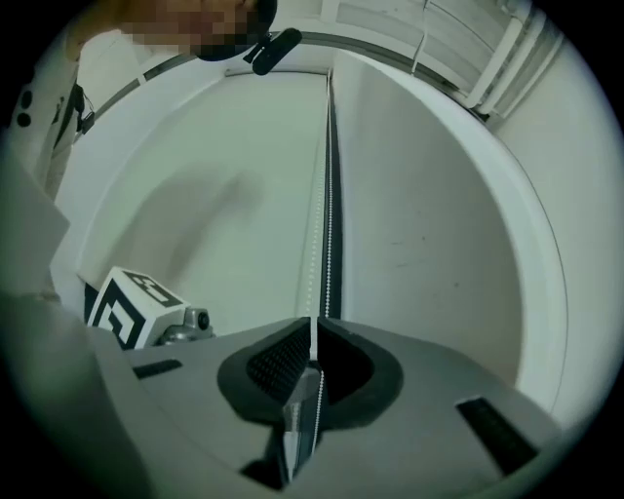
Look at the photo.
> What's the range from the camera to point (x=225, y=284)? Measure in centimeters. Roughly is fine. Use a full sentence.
Measured from the camera, point (x=225, y=284) is 20 centimeters away.
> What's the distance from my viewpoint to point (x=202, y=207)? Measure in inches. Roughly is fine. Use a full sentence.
Point (x=202, y=207) sits 9 inches from the camera.
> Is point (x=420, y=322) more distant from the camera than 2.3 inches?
Yes
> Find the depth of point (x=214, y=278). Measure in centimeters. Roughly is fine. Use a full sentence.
In camera coordinates, point (x=214, y=278) has a depth of 20 centimeters.
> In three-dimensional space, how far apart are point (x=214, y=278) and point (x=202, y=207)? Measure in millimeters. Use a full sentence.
The real-world distance between point (x=214, y=278) and point (x=202, y=207) is approximately 143 millimeters.
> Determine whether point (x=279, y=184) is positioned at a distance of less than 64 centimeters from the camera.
Yes
